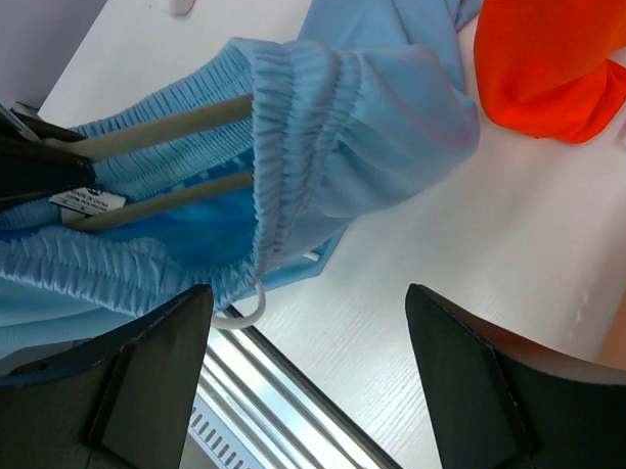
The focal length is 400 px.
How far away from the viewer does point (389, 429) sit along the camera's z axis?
0.369 meters

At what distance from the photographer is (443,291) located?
367mm

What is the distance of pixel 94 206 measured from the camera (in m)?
0.194

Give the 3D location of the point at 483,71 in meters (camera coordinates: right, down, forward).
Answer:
(0.120, -0.116, 0.284)

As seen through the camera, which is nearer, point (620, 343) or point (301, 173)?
point (301, 173)

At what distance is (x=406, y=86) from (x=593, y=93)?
9.13 inches

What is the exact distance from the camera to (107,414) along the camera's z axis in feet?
0.246

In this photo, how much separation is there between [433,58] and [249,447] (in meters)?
0.397

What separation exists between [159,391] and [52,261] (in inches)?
4.36

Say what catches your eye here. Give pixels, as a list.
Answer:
- white drawstring (244, 308)

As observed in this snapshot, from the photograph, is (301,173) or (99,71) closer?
(301,173)

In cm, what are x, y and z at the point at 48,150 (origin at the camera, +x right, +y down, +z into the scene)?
(-9.9, -3.1, 14.8)

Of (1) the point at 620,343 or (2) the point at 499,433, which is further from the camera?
(1) the point at 620,343

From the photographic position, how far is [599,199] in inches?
13.19

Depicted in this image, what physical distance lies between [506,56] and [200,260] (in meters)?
0.230

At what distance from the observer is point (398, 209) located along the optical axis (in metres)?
0.388

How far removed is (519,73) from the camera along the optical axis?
27.2 centimetres

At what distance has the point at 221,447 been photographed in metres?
0.421
